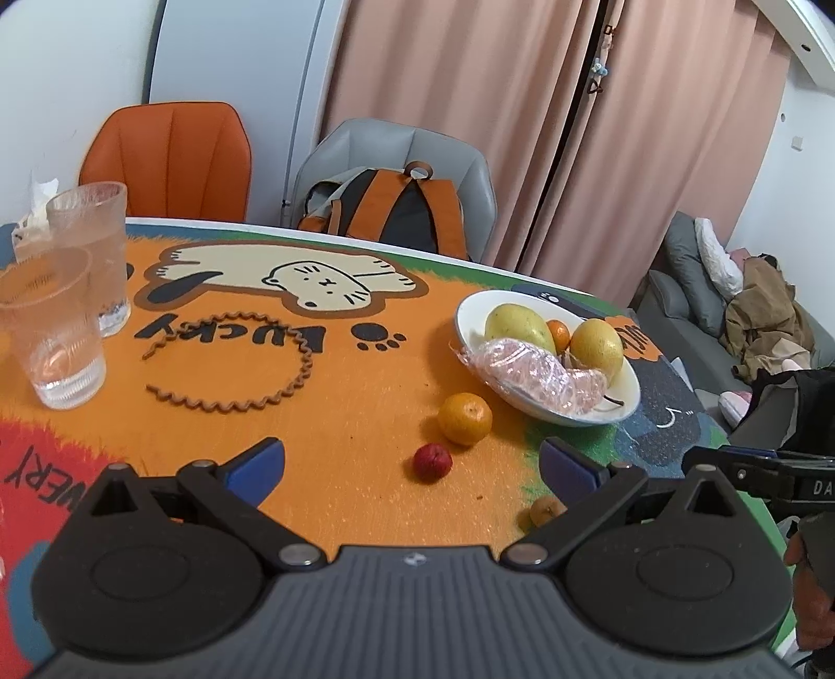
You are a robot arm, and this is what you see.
Before I do anything, I need to know how wide the red berry is. Reply in plain English.
Answer:
Approximately 2.9 cm.
Where along the depth axis is the red berry, counting from the camera? Reply in plain English.
Answer:
About 24.7 cm from the camera.
distance the mandarin @ column 465, row 419 and the red berry @ column 432, row 461
Reply in plain English.
Answer:
4.1 cm
